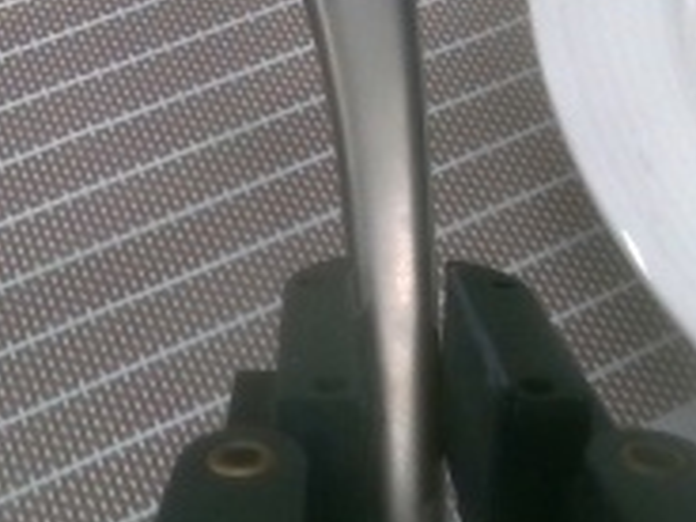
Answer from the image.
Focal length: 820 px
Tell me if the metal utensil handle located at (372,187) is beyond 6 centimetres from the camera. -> yes
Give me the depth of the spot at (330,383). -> Around 7.9 centimetres.
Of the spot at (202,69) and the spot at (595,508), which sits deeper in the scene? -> That's the spot at (202,69).
